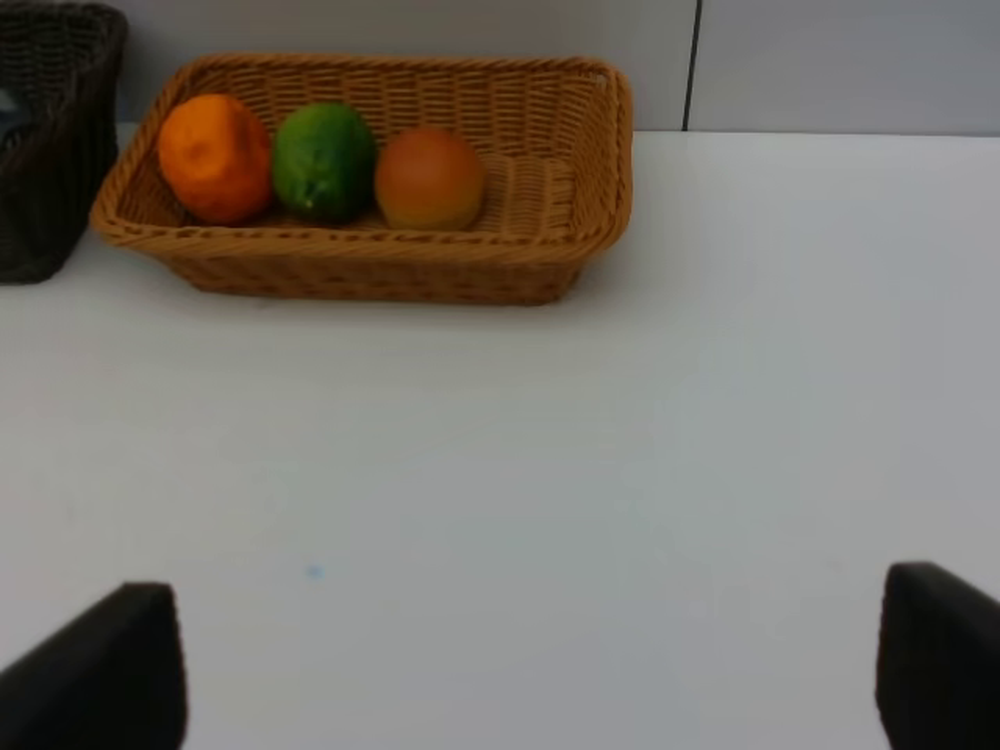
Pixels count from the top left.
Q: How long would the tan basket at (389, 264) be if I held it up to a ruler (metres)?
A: My estimate is 0.291 m.
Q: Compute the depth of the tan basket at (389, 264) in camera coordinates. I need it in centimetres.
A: About 51.2 cm.
